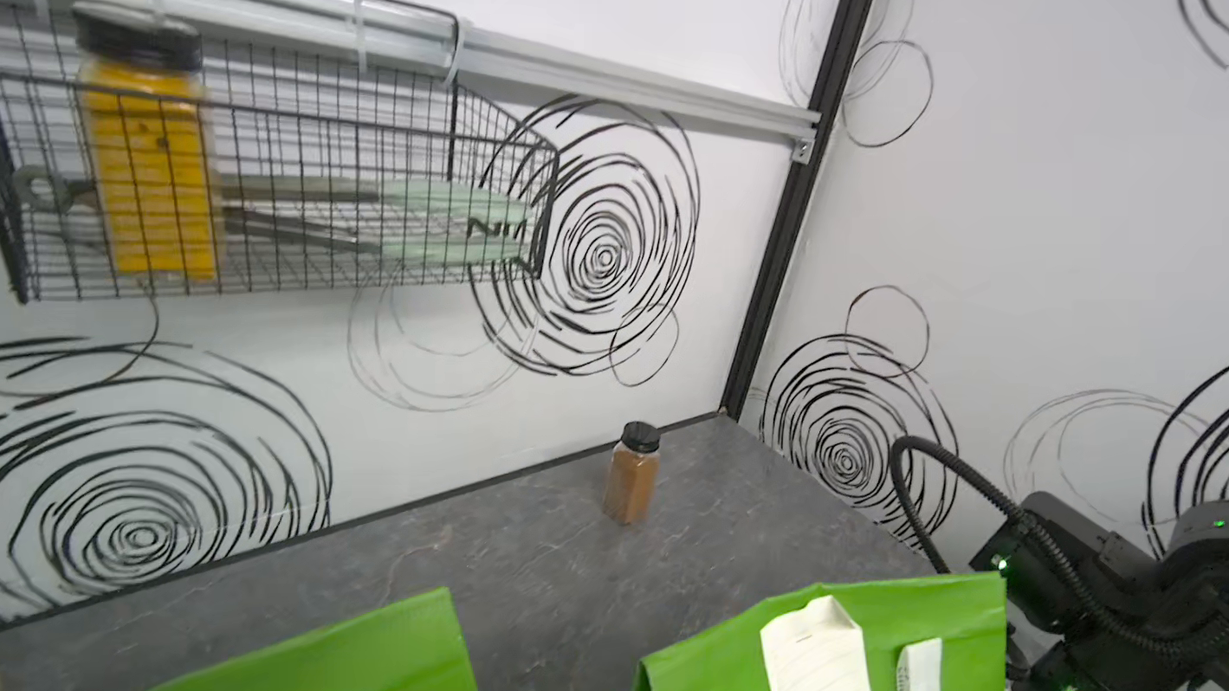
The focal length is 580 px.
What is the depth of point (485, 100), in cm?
51.6
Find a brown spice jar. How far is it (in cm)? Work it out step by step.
Location: (631, 478)
Edge pixels: (622, 522), (643, 422)
Apparent size = √((643 - 622)² + (522 - 422)²) = 102 px
Real size ≈ 11.3 cm
Depth = focal length × real size / apparent size = 580 × 11.3 / 102 = 64.3 cm
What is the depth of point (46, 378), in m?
0.41
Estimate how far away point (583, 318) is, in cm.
71.4
